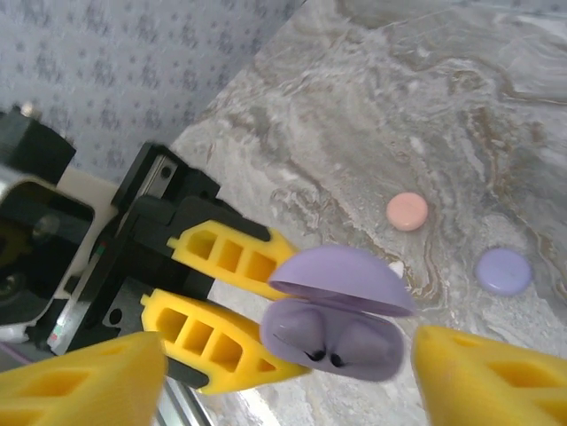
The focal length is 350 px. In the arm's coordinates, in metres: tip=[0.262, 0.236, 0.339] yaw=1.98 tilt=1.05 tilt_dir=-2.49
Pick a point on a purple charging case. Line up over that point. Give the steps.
Purple charging case: pixel (322, 330)
Spot straight below the gripper: (314, 356)
Gap right in the image ≈ 0.003 m
Gap up in the image ≈ 0.007 m
Image right, in the arm's axes = (cos(yaw), sin(yaw)) = (cos(1.98), sin(1.98)) = (-0.398, 0.917)
Image up, in the arm's axes = (-sin(yaw), cos(yaw)) = (-0.917, -0.398)
Move = gap right * image right + gap up * image up = 0.003 * (-0.398, 0.917) + 0.007 * (-0.917, -0.398) = (-0.008, 0.000) m
Target = tip + move = (0.262, 0.236) + (-0.008, 0.000) = (0.254, 0.236) m
Length of the move = sqrt((-0.008)^2 + 0.000^2) = 0.008 m
Lined up to begin with (within 0.02 m)? 0.008 < 0.02, so yes
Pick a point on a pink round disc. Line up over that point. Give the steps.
Pink round disc: pixel (406, 210)
Spot straight below the gripper: (314, 356)
Gap right in the image ≈ 0.032 m
Gap up in the image ≈ 0.205 m
Image right, in the arm's axes = (cos(yaw), sin(yaw)) = (cos(1.98), sin(1.98)) = (-0.398, 0.917)
Image up, in the arm's axes = (-sin(yaw), cos(yaw)) = (-0.917, -0.398)
Move = gap right * image right + gap up * image up = 0.032 * (-0.398, 0.917) + 0.205 * (-0.917, -0.398) = (-0.201, -0.052) m
Target = tip + move = (0.262, 0.236) + (-0.201, -0.052) = (0.061, 0.184) m
Length of the move = sqrt((-0.201)^2 + (-0.052)^2) = 0.208 m
Lined up to begin with (within 0.02 m)? 0.208 >= 0.02, so no
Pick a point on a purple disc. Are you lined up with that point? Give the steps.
Purple disc: pixel (502, 271)
Spot straight below the gripper: (314, 356)
Gap right in the image ≈ 0.110 m
Gap up in the image ≈ 0.113 m
Image right, in the arm's axes = (cos(yaw), sin(yaw)) = (cos(1.98), sin(1.98)) = (-0.398, 0.917)
Image up, in the arm's axes = (-sin(yaw), cos(yaw)) = (-0.917, -0.398)
Move = gap right * image right + gap up * image up = 0.110 * (-0.398, 0.917) + 0.113 * (-0.917, -0.398) = (-0.147, 0.056) m
Target = tip + move = (0.262, 0.236) + (-0.147, 0.056) = (0.115, 0.292) m
Length of the move = sqrt((-0.147)^2 + 0.056^2) = 0.157 m
Lined up (within 0.02 m)? 0.157 >= 0.02, so no
